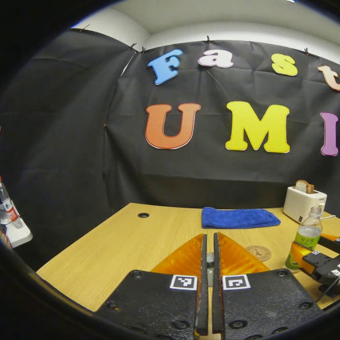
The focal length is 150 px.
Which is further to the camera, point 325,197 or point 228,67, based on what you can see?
point 228,67

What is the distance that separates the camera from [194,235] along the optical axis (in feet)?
1.583

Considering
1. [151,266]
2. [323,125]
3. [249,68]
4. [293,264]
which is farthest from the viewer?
[249,68]

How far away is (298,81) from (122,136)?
3.769ft

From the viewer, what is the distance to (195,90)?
2.482ft

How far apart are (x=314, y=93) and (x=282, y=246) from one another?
3.186ft

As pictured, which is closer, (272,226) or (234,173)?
(272,226)

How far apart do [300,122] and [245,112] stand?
12.55 inches

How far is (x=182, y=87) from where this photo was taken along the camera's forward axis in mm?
783

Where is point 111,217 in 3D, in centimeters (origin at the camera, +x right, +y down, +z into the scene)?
(-27.8, 23.4, 62.7)

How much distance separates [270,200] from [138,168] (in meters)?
0.733

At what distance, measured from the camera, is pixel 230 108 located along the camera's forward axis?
2.219 ft

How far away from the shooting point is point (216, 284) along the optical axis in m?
0.058

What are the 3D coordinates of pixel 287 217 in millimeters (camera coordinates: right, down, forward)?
(533, 257, 514)

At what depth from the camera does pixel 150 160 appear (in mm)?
811

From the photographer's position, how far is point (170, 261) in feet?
0.296

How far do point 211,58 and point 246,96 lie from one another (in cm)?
42.0

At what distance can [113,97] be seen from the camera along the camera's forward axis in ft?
2.854

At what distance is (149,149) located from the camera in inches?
32.15

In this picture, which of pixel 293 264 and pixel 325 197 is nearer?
pixel 293 264

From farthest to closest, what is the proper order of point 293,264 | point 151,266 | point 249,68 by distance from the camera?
point 249,68 → point 151,266 → point 293,264

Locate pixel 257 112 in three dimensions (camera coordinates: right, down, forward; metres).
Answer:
(0.428, -0.348, 0.625)

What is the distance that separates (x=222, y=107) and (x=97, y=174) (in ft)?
2.703
